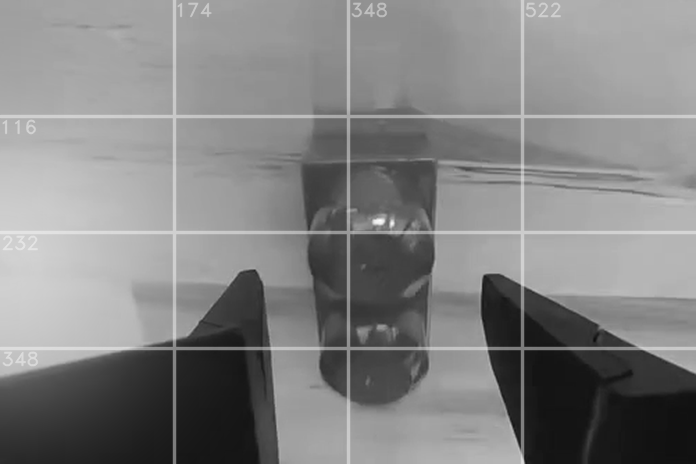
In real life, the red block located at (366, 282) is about 7 cm long.
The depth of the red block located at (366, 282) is 10 cm.
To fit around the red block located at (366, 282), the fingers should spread 3 cm.
